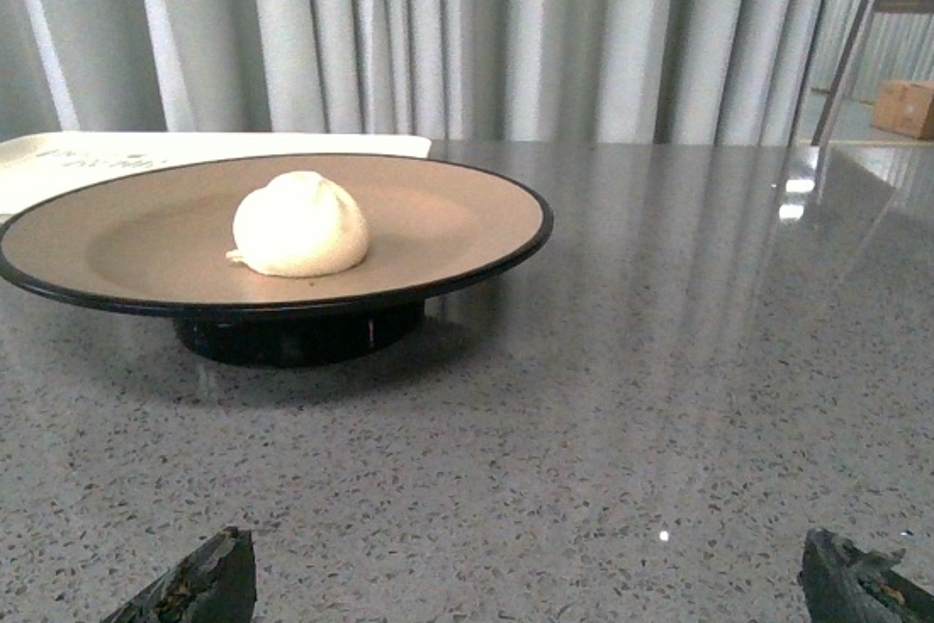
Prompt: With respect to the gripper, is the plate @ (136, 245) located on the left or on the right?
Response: left

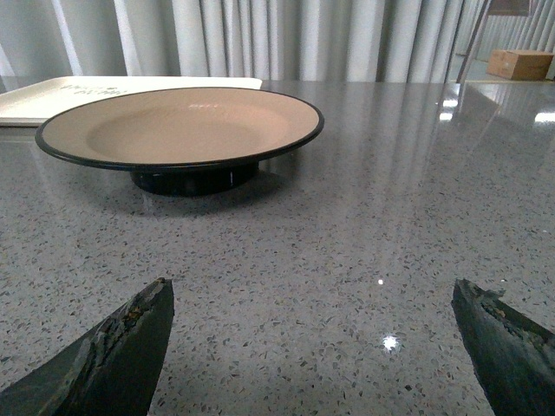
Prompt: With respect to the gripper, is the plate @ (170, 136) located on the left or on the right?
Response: left

